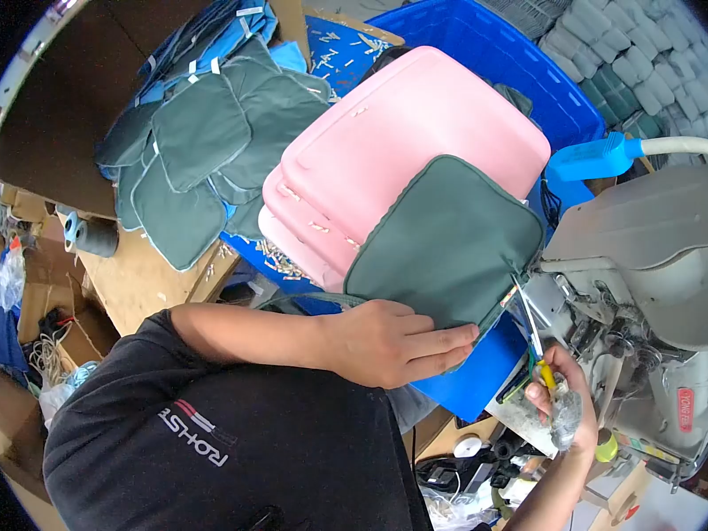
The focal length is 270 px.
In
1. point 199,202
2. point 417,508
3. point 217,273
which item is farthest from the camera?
point 217,273

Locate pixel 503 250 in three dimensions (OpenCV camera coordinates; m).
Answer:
(0.157, -0.017, 0.258)

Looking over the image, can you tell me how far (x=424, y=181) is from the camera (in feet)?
0.937

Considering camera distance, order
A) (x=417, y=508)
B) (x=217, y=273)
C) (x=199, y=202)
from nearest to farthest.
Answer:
1. (x=417, y=508)
2. (x=199, y=202)
3. (x=217, y=273)

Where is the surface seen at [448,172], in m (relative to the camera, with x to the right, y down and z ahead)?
(0.107, -0.107, 0.285)

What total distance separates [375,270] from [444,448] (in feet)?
2.276

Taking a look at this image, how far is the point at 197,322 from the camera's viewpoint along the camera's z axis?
0.266 m

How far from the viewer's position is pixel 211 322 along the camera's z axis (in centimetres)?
26.8

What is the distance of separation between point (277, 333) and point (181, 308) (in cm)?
13.5

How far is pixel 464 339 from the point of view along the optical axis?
226 millimetres

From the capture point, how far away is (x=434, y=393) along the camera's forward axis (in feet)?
1.347

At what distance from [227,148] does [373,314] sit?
36.1cm

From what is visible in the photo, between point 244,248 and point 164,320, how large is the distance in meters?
0.201

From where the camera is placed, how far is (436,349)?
0.209 m

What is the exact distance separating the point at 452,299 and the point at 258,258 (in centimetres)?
31.1

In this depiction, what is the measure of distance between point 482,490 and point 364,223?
979 millimetres

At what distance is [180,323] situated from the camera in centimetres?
26.4

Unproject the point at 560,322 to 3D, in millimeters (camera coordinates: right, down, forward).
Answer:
(255, 68, 261)

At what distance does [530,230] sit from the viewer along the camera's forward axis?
25.9cm

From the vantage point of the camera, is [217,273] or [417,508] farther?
[217,273]

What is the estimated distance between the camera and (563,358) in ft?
0.755

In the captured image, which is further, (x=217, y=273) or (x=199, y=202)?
(x=217, y=273)
